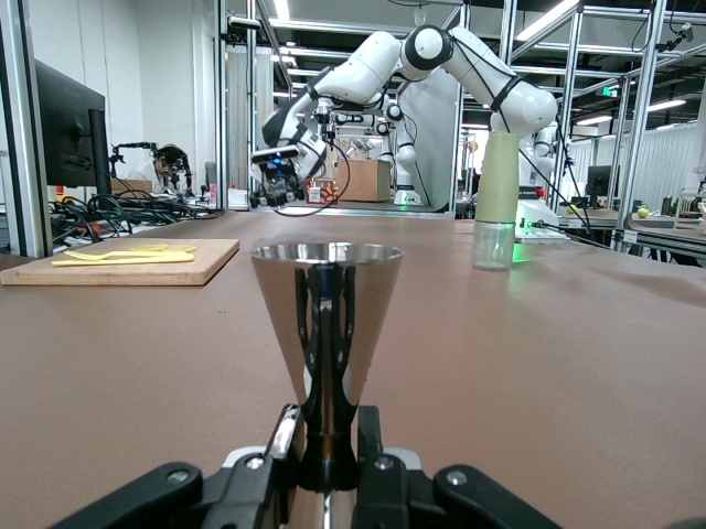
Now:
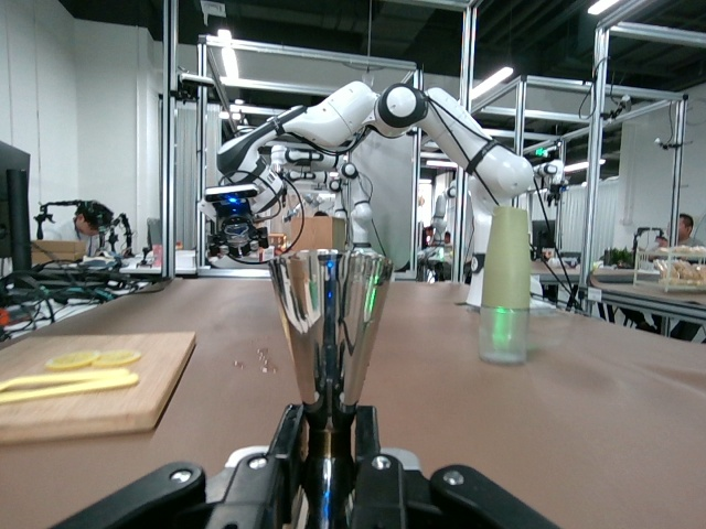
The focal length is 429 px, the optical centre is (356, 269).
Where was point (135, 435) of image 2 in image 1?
[190, 287]
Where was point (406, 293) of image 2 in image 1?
[435, 226]
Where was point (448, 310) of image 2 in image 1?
[466, 238]
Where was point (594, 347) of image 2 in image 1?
[583, 264]
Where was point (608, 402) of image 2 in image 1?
[560, 292]
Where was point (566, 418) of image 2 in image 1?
[516, 297]
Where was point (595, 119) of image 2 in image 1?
[649, 51]
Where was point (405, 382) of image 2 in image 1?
[398, 274]
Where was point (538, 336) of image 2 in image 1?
[537, 256]
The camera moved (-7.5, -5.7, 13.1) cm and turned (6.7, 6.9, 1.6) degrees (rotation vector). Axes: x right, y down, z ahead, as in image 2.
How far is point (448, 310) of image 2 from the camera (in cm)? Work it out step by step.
Match in image 1: (466, 238)
Lens distortion: small
With the camera's turn undone = (466, 238) rotated by (-6.7, -6.9, -1.6) degrees = (412, 286)
Shift in x = 412 - 448 = -36 px
Pixels from centre = 412 - 356 = 56 px
Depth = (focal length · move right - pixels from centre · move ahead) / shift = (429 · (-7.5) - 56 · 13.1) / (-36) = (-3217.5 - 733.6) / (-36) = -3951.1 / (-36) = 109.8 cm
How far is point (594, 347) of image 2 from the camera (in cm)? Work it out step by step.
Match in image 1: (583, 264)
Lens distortion: small
With the camera's turn undone = (583, 264) rotated by (-6.7, -6.9, -1.6) degrees = (522, 308)
Shift in x = 522 - 594 = -72 px
Pixels from centre = 522 - 356 = 166 px
Depth = (focal length · move right - pixels from centre · move ahead) / shift = (429 · (-7.5) - 166 · 13.1) / (-72) = (-3217.5 - 2174.6) / (-72) = -5392.1 / (-72) = 74.9 cm
